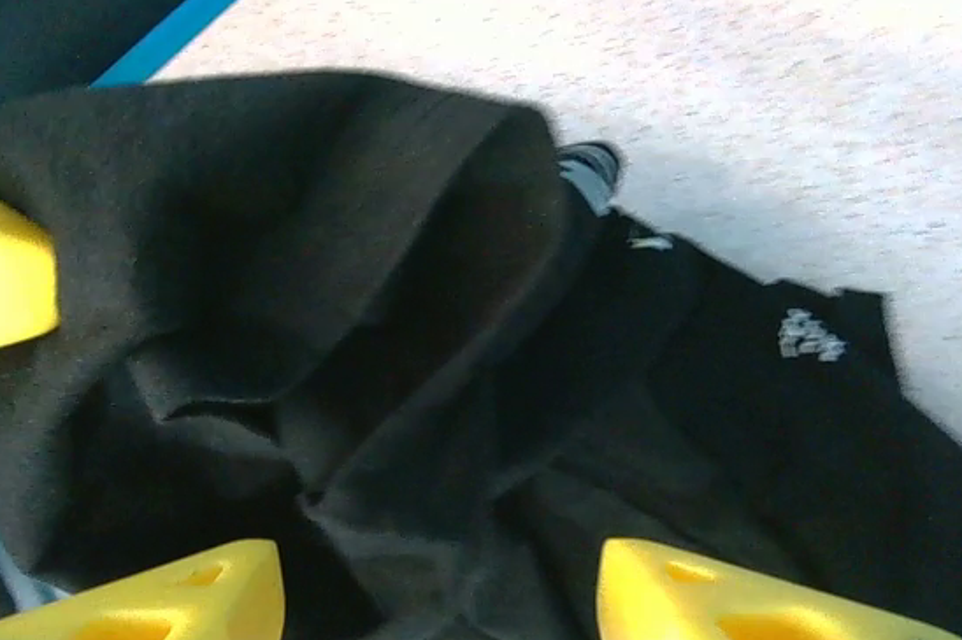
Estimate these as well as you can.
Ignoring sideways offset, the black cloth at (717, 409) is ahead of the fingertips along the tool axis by 0.18 m.
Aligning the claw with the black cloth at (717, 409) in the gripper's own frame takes 0.12 m to the right and 0.10 m down.
